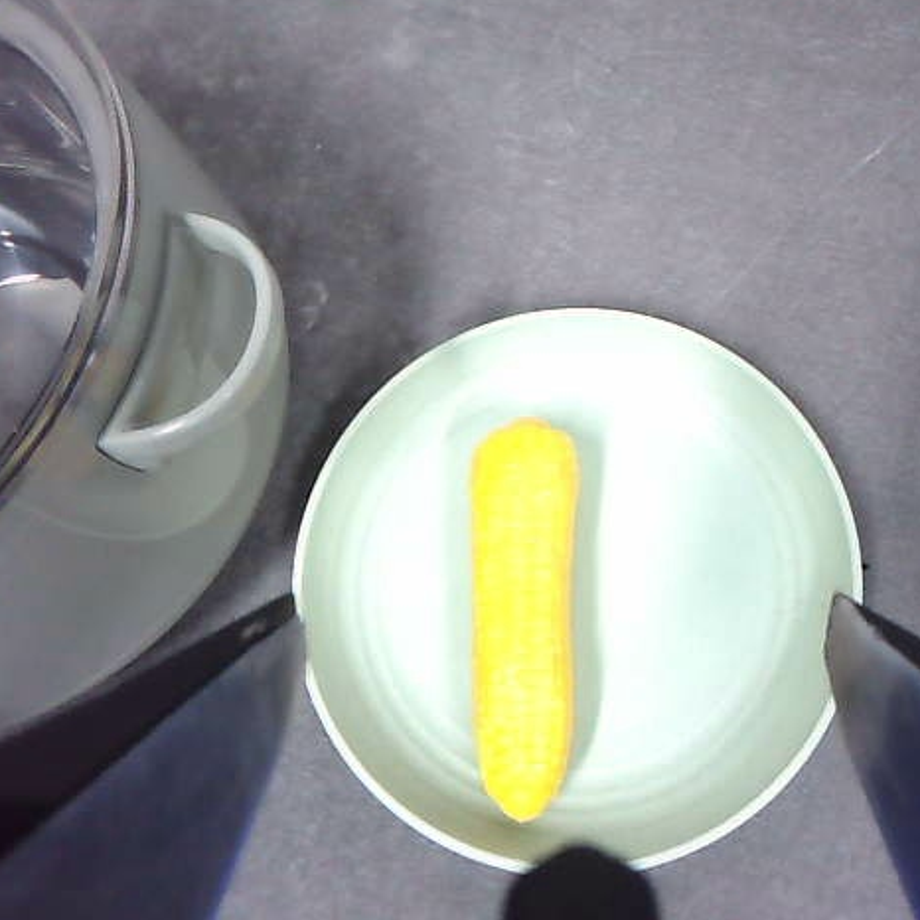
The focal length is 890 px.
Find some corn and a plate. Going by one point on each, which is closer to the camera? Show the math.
Corn: pixel (526, 614), depth ~ 29.9 cm
Plate: pixel (749, 530), depth ~ 33.9 cm
Compare the depths: 29.9 < 33.9
Closer: corn
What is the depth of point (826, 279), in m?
0.377
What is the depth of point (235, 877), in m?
0.317
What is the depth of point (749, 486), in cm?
34.2
